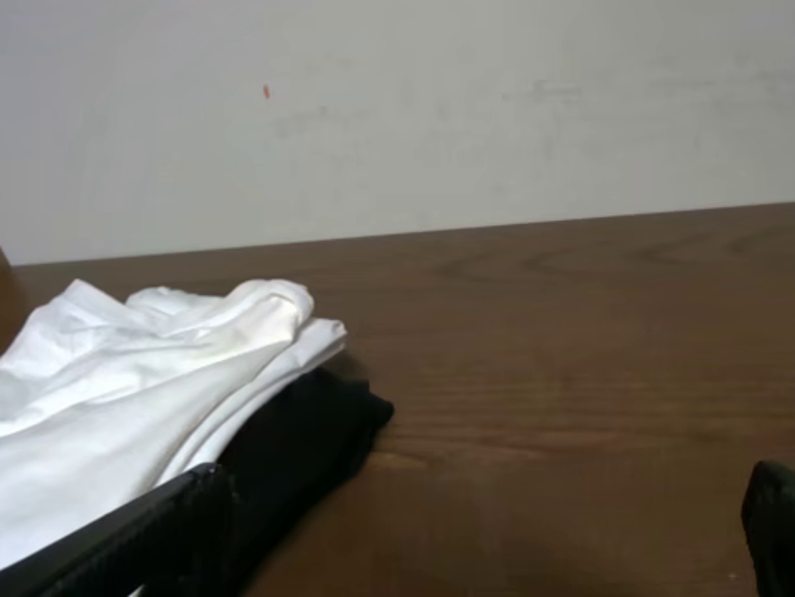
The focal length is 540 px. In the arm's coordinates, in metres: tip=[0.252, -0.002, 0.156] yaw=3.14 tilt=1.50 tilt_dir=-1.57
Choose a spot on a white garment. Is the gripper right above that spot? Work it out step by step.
White garment: pixel (123, 388)
Spot straight below the gripper: below the picture
Error right in the picture ~ -0.188 m
Error up in the picture ~ 0.148 m
Picture right, in the arm's axes = (cos(yaw), sin(yaw)) = (cos(3.14), sin(3.14)) = (-1.000, 0.002)
Picture up, in the arm's axes = (-sin(yaw), cos(yaw)) = (-0.002, -1.000)
Move = error right * picture right + error up * picture up = -0.188 * (-1.000, 0.002) + 0.148 * (-0.002, -1.000) = (0.188, -0.148) m
Target = tip + move = (0.252, -0.002) + (0.188, -0.148) = (0.440, -0.150) m
Length of the move = sqrt(0.188**2 + (-0.148)**2) = 0.239 m
Lined up (within 0.02 m)? 0.239 >= 0.02, so no
